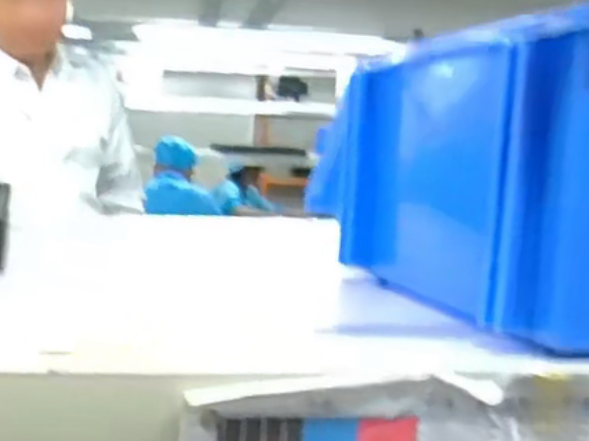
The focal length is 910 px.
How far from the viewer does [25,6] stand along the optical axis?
1.631m

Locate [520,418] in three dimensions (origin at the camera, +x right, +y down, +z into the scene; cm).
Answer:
(9.2, 8.2, 39.0)

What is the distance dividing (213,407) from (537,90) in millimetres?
192

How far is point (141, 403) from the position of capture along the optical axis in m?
0.343

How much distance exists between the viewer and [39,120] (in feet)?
5.804

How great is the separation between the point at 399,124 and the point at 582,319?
0.699ft

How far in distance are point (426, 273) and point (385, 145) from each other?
0.287 feet

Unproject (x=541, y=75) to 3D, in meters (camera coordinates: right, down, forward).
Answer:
(0.101, -0.060, 0.405)

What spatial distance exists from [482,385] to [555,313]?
56 mm

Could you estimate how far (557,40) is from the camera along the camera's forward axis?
1.309ft

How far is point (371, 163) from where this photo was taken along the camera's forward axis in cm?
62.1

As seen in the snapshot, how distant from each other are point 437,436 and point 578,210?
0.386 feet

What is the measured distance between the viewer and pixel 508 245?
0.416 meters

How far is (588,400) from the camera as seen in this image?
1.300ft

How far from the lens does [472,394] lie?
15.06 inches

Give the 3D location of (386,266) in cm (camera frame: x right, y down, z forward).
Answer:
(6.0, 3.2, 62.8)

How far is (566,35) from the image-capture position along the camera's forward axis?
1.301ft
